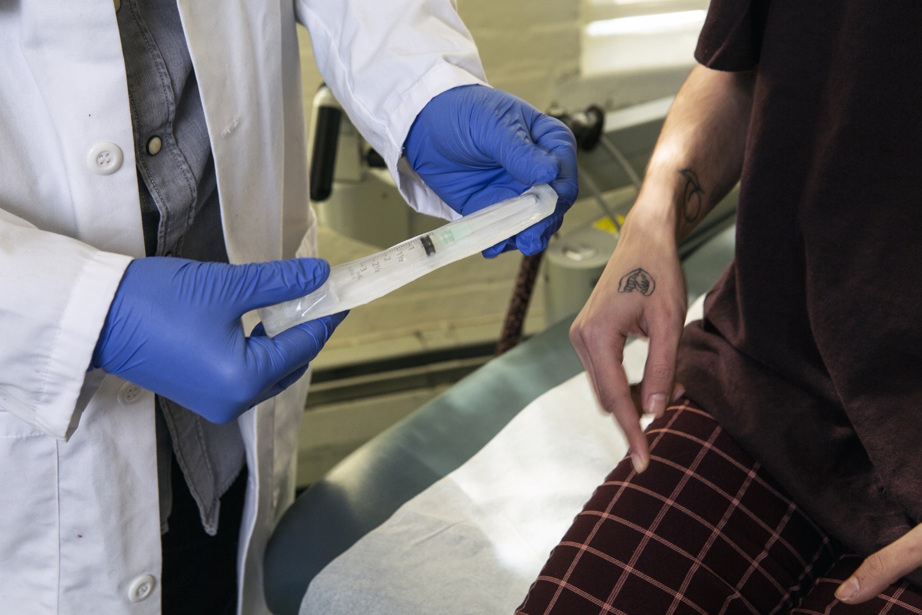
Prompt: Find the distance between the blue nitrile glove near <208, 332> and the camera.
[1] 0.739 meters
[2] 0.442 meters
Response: [1] 0.739 meters

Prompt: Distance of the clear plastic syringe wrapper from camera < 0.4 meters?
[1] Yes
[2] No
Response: [2] No

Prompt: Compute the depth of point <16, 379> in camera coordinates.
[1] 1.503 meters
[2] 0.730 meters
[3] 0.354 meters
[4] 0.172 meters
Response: [2] 0.730 meters

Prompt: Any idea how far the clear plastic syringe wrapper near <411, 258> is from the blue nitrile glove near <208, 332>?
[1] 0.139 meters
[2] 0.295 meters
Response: [1] 0.139 meters

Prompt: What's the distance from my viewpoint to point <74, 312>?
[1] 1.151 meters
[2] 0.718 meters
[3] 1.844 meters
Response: [2] 0.718 meters

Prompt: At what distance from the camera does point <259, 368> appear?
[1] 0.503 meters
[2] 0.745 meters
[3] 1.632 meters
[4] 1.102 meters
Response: [2] 0.745 meters

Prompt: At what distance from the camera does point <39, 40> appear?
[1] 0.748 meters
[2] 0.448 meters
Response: [1] 0.748 meters

